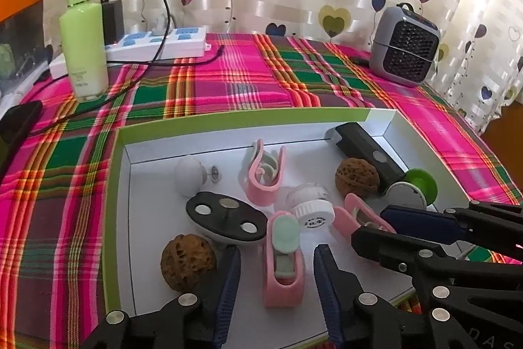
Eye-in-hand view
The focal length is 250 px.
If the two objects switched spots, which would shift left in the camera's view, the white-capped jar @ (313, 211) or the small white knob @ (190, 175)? the white-capped jar
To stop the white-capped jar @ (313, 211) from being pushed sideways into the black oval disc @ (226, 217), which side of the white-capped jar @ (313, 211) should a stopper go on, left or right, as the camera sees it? left
